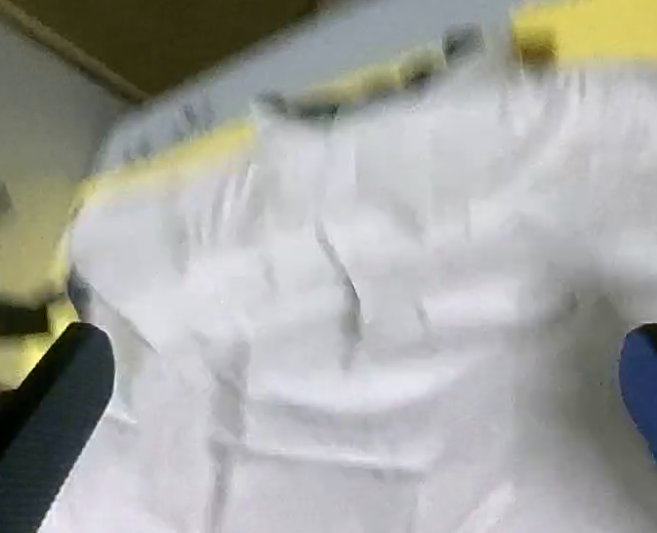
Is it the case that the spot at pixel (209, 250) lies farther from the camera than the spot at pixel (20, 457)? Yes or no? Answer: Yes
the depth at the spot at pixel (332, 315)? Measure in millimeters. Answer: 375 millimeters
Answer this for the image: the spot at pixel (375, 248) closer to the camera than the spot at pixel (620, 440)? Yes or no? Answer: No
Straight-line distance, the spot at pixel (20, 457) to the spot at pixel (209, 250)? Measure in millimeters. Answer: 417 millimeters
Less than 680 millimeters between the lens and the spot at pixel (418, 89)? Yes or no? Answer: Yes
